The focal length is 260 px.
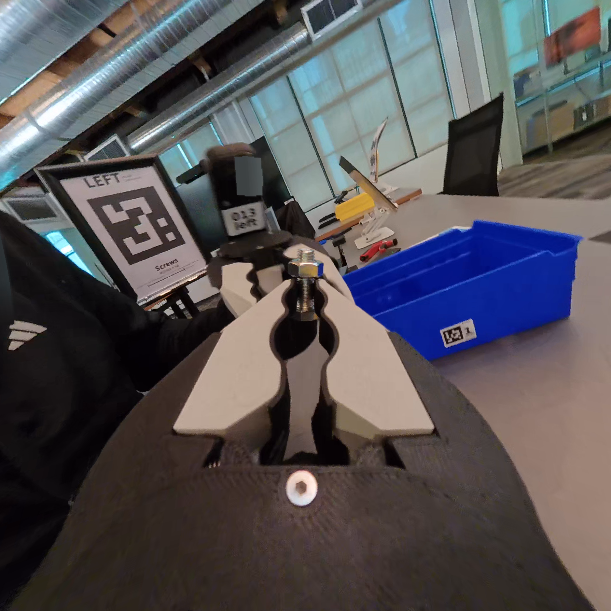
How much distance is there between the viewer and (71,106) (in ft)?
8.899

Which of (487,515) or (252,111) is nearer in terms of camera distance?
(487,515)

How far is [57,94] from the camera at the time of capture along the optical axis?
8.687 ft

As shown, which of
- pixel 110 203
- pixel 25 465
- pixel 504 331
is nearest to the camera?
pixel 25 465

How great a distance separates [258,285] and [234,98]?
17.153 feet

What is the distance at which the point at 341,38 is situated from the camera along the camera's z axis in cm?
405.3

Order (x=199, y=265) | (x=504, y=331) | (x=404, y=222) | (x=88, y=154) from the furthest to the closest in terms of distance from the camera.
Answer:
(x=88, y=154) > (x=404, y=222) > (x=199, y=265) > (x=504, y=331)

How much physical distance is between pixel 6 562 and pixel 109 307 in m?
0.274

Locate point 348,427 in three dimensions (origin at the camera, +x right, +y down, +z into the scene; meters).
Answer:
(0.012, 0.033, 0.069)

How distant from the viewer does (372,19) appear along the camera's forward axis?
3.947 meters

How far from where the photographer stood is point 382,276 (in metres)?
0.513

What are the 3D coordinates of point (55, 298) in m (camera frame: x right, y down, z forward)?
(-0.283, -0.008, 0.298)

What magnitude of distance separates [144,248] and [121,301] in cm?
28.4

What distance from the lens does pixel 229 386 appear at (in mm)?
74

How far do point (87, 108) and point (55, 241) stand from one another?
9.858 feet

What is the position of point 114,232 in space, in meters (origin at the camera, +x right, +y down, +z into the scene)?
(-0.425, -0.162, 0.585)

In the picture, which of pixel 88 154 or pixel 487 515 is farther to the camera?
pixel 88 154

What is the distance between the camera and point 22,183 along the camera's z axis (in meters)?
4.124

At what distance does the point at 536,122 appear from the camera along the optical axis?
394.1cm

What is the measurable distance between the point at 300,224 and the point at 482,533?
2.031 meters

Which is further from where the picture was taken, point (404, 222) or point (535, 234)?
point (404, 222)

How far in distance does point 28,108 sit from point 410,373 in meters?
4.417

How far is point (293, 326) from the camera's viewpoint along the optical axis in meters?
0.213
